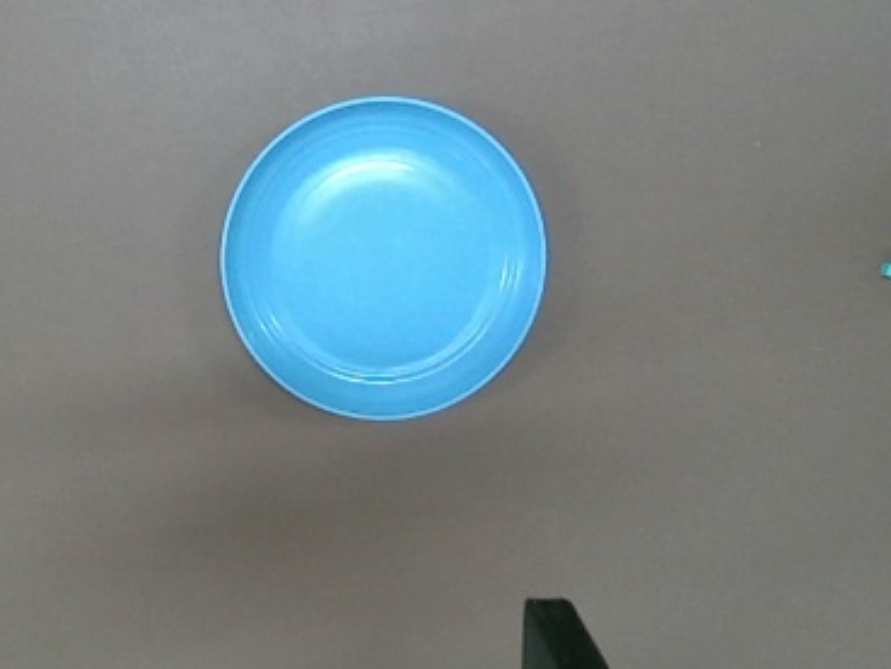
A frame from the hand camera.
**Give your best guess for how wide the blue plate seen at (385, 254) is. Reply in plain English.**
I'd estimate 19.4 cm.

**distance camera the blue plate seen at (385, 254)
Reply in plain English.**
About 58.5 cm from the camera.

